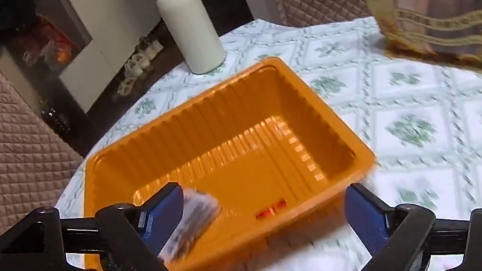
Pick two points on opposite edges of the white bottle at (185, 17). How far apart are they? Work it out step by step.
Physical size ≈ 6.4 cm
Opposite edges: (167, 27), (204, 8)
Size in the image = √((204 - 167)² + (27 - 8)²) = 42 px
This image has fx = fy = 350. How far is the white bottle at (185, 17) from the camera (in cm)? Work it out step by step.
Depth = focal length × physical size / size in the image = 350 × 6.4 / 42 = 53.3 cm
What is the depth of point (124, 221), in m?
0.083
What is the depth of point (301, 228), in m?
0.308
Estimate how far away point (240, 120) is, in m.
0.427
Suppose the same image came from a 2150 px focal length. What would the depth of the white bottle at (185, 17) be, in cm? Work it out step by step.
Depth = focal length × physical size / size in the image = 2150 × 6.4 / 42 = 327.6 cm
